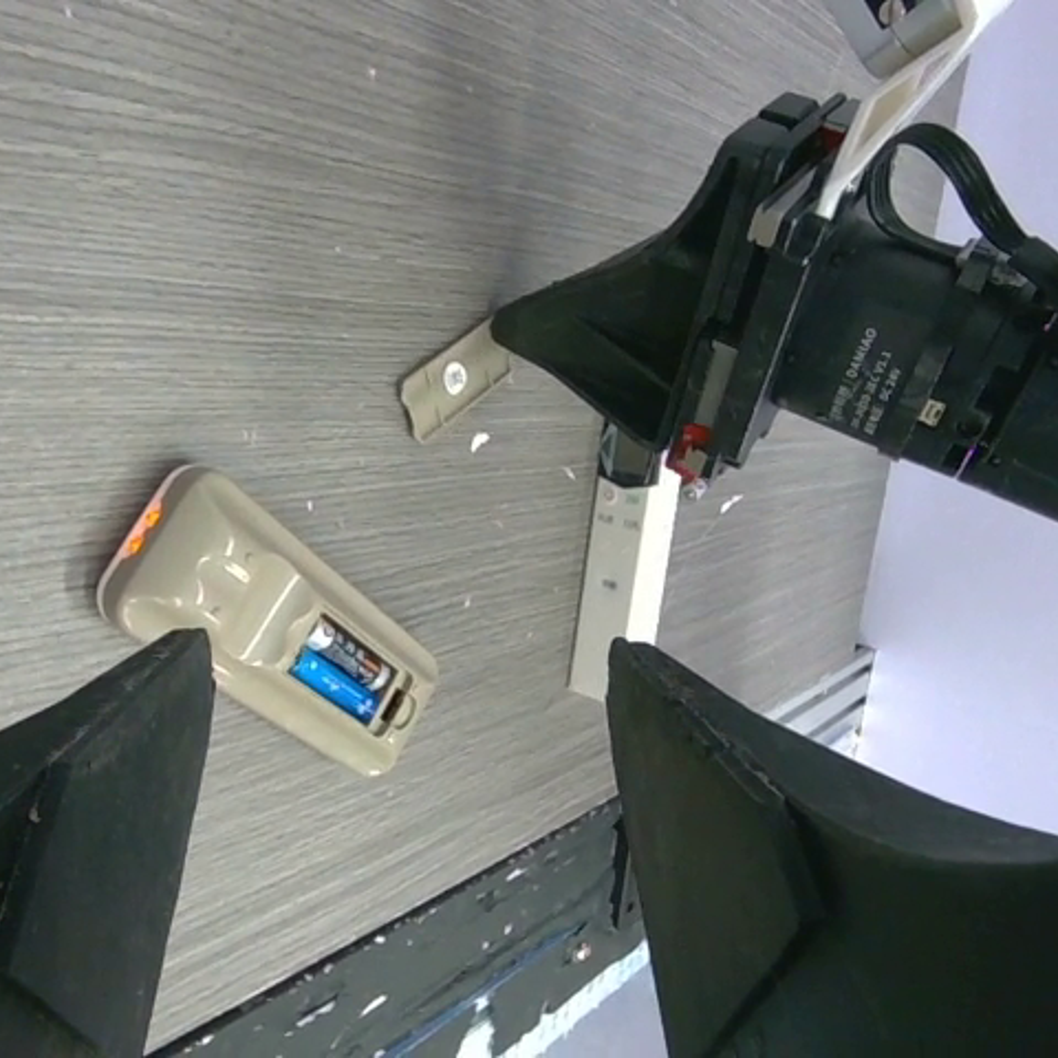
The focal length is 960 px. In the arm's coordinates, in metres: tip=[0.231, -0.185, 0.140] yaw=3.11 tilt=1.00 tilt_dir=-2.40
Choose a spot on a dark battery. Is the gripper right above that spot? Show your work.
Dark battery: at (329, 640)
Where the gripper would land: (20, 521)
Offset right in the picture ≈ 0.084 m
Offset up in the picture ≈ -0.048 m
Picture right, in the arm's axes = (cos(yaw), sin(yaw)) = (cos(3.11), sin(3.11)) = (-1.000, 0.032)
Picture up, in the arm's axes = (-sin(yaw), cos(yaw)) = (-0.032, -1.000)
Move = offset right × picture right + offset up × picture up = 0.084 × (-1.000, 0.032) + (-0.048) × (-0.032, -1.000) = (-0.082, 0.051) m
New position = tip + move = (0.231, -0.185) + (-0.082, 0.051) = (0.149, -0.134) m
Distance to move = √((-0.082)² + 0.051²) = 0.097 m
Lined up (within 0.02 m)? 0.097 ≥ 0.02, so no
